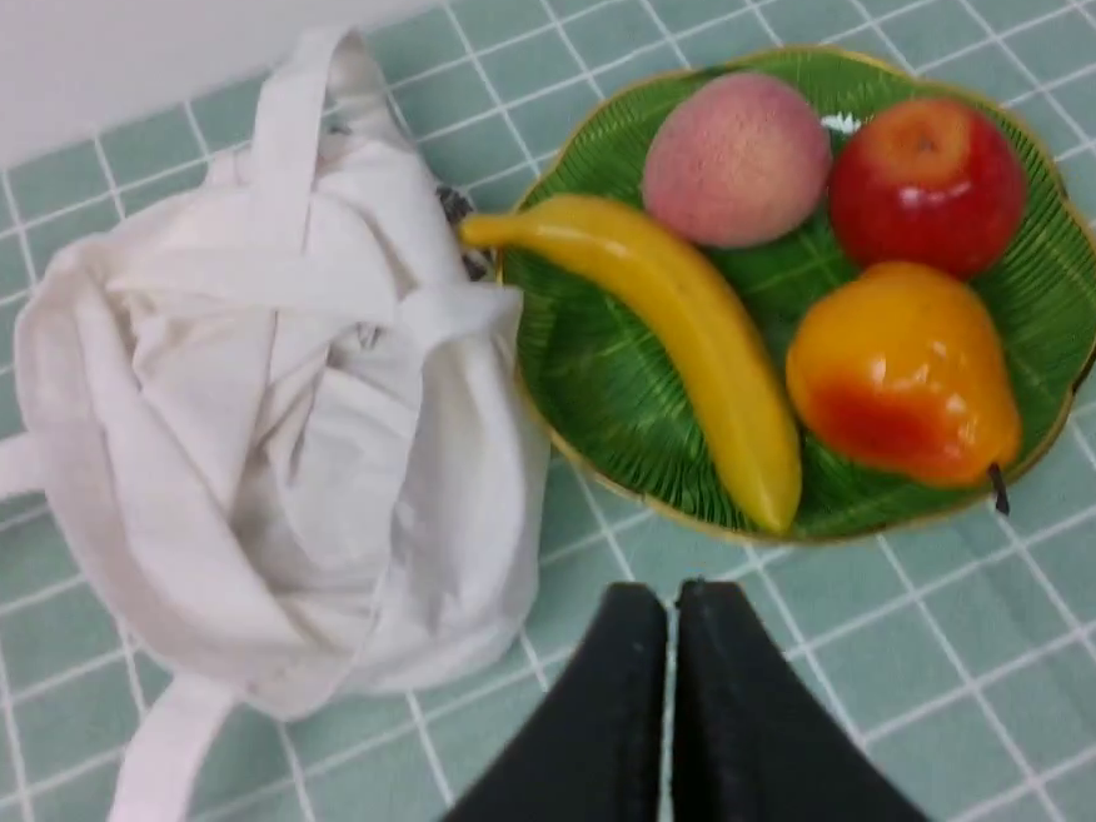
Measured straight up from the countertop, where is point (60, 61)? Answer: around 1.9 inches
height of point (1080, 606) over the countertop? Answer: around 0.0 inches
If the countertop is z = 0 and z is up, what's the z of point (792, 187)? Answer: around 2.3 inches
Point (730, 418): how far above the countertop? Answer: around 1.6 inches
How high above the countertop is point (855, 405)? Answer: around 2.4 inches
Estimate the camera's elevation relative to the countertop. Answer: around 16.9 inches
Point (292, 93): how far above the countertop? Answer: around 3.8 inches
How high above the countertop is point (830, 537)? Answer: around 1.0 inches
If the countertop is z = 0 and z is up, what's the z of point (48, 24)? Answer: around 2.8 inches
